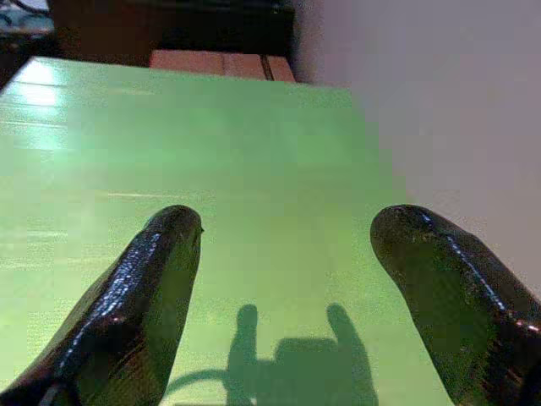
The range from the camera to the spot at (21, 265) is 23.2 cm.
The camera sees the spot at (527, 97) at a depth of 22.0 cm.
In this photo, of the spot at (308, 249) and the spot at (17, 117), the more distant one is the spot at (17, 117).
